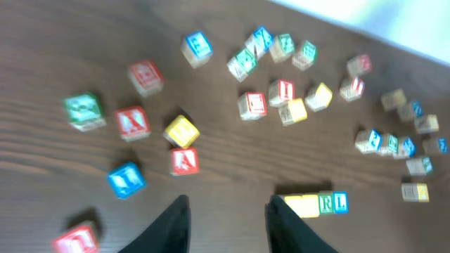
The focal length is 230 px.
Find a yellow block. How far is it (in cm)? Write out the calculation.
Pixel: (181, 131)
Opposite edges: (172, 122), (192, 142)
Size in the image = sqrt((192 - 172)**2 + (142 - 122)**2) = 28 px
Real size ~ 3.6 cm
Distance = focal length * real size / size in the image = 230 * 3.6 / 28 = 29.6 cm
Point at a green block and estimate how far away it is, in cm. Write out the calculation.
Pixel: (325, 197)
Opposite edges: (325, 193), (327, 214)
Size in the image = sqrt((327 - 325)**2 + (214 - 193)**2) = 21 px
Real size ~ 3.0 cm
Distance = focal length * real size / size in the image = 230 * 3.0 / 21 = 32.9 cm
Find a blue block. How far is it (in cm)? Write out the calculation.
Pixel: (125, 178)
Opposite edges: (119, 167), (134, 193)
Size in the image = sqrt((134 - 119)**2 + (193 - 167)**2) = 30 px
Real size ~ 3.3 cm
Distance = focal length * real size / size in the image = 230 * 3.3 / 30 = 25.3 cm
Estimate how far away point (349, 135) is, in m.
0.440
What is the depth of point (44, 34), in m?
0.280
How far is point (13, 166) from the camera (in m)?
0.242
